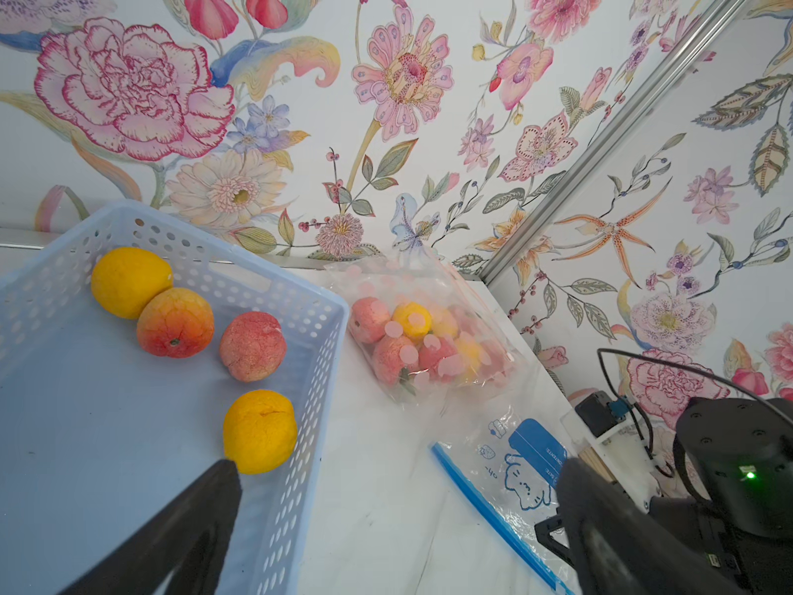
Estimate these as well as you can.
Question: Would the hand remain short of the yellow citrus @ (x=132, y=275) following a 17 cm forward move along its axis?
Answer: yes

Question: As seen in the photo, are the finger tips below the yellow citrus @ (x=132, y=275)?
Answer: Yes.

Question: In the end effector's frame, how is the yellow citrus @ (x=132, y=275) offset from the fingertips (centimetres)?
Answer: It's 24.8 cm left, 4.0 cm down and 21.8 cm forward.

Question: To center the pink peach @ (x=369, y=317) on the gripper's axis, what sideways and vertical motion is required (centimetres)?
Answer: The sideways and vertical offset from the gripper's axis to the pink peach @ (x=369, y=317) is 4.1 cm left and 15.0 cm down.

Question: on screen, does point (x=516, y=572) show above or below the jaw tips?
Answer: In the image, point (x=516, y=572) is below the jaw tips.

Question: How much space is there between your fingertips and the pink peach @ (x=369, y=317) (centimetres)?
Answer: Roughly 36.6 cm.

